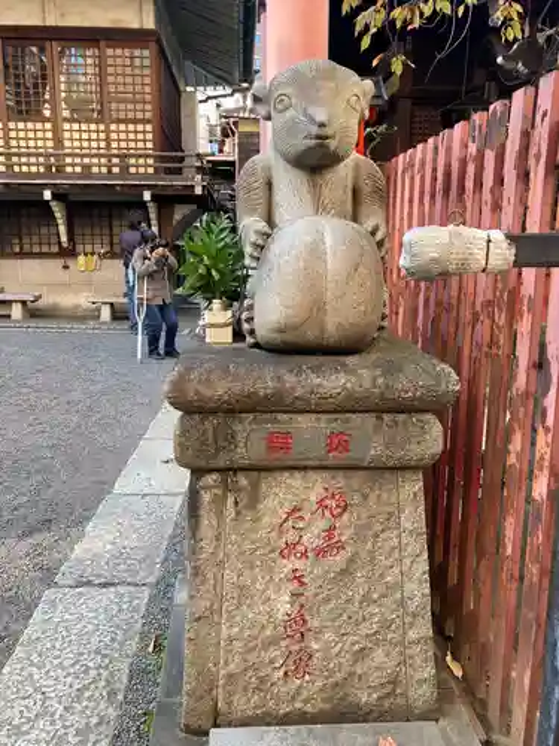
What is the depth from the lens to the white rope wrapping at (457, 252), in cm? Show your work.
Edge pixels: (400, 254), (515, 250)
Real size parallel to the image plane ≈ 17.4 cm
Size in the image = √((515 - 400)² + (254 - 250)²) = 115 px
Focal length ≈ 620 px
Depth = focal length × real size / size in the image = 620 × 17.4 / 115 = 93.8 cm
